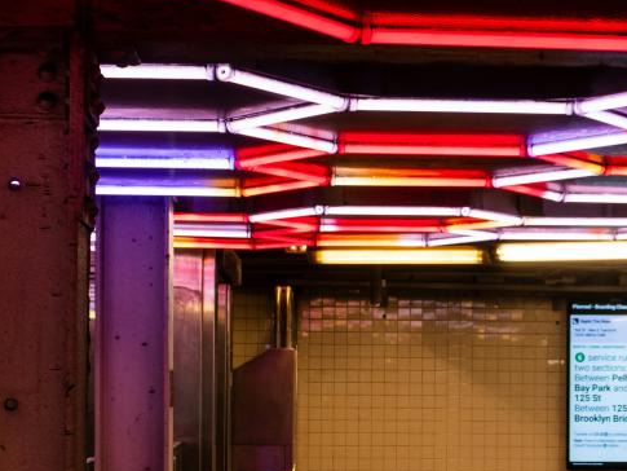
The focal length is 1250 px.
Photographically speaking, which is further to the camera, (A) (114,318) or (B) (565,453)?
(B) (565,453)

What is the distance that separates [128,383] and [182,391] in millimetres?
2787

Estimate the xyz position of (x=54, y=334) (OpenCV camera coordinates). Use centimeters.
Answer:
(-82, 32, 407)

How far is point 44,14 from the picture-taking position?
13.6 ft

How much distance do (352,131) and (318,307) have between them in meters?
6.41

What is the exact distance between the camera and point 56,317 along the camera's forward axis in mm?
4081

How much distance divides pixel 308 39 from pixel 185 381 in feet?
17.3

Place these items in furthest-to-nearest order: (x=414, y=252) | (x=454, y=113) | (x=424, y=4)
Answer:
(x=414, y=252), (x=454, y=113), (x=424, y=4)

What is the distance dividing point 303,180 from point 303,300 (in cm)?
554

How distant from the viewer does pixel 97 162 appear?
21.2 feet

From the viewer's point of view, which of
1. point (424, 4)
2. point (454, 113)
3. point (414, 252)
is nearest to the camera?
point (424, 4)

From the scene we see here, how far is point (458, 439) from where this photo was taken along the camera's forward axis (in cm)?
1251

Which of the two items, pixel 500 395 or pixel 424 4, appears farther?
pixel 500 395

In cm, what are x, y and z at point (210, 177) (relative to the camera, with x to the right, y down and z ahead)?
(-56, -31, 704)

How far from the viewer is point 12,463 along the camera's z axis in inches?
159

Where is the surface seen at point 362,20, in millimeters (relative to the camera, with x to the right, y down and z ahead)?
(170, -723, 4285)

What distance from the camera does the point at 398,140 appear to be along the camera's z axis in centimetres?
641

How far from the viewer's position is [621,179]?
7.64 m

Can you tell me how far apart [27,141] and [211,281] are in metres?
6.13

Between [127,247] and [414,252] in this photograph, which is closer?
[127,247]

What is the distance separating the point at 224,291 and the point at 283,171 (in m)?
4.30

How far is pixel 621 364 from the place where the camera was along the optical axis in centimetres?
1252

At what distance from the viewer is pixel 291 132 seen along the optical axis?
19.5ft
